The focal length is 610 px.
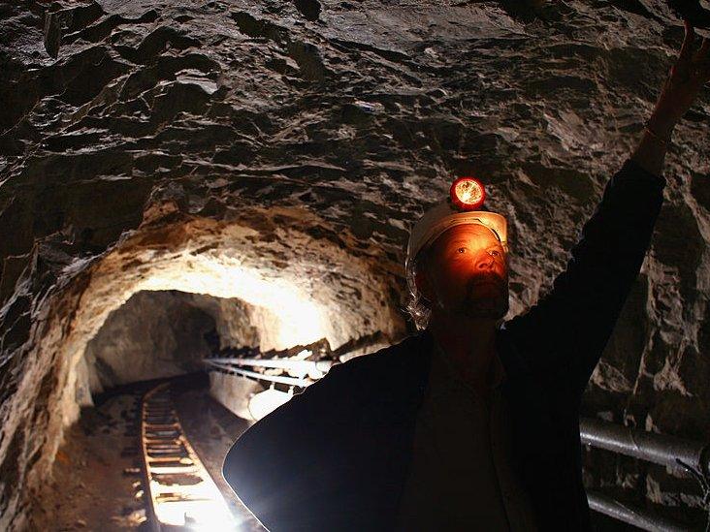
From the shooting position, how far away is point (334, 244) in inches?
213

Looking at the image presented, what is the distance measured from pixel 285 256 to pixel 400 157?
2524 mm

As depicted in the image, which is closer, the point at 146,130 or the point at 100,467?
the point at 146,130

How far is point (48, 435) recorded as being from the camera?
7109mm

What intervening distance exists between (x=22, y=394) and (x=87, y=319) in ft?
8.77

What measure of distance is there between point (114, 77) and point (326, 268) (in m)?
3.39

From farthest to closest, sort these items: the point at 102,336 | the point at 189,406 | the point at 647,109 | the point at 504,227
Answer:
the point at 102,336 > the point at 189,406 > the point at 647,109 > the point at 504,227

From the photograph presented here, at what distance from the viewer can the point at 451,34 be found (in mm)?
2612

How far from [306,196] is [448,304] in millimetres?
2966

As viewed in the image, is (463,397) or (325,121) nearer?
(463,397)

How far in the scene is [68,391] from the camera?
363 inches

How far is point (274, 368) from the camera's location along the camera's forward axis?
8.83 metres

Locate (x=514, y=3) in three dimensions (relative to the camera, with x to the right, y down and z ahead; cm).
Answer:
(62, -102, 237)

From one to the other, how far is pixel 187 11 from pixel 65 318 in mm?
4385

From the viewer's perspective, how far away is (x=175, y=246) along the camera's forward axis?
5904 mm

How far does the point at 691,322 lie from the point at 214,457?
768 cm

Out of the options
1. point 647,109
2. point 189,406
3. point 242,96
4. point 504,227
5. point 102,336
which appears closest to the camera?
point 504,227

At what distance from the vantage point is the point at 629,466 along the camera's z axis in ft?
10.0

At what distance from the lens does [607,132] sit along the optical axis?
9.34ft

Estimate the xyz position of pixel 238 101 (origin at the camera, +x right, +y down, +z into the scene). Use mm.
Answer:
(-640, -901, 3288)

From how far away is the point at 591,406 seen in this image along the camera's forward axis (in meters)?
3.32

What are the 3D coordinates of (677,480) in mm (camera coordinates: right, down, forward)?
(1415, 942, 2721)

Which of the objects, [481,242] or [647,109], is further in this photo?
[647,109]
